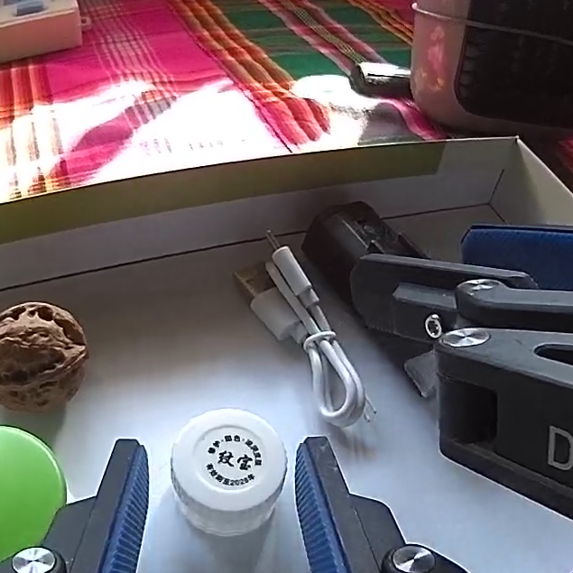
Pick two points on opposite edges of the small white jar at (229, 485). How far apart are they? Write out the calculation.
Physical span ≈ 3.1 cm
Edge pixels: (229, 409), (229, 537)
Span in the image = 537 - 409 = 128 px
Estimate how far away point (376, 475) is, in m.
0.140
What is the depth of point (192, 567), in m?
0.124
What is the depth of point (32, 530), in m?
0.098
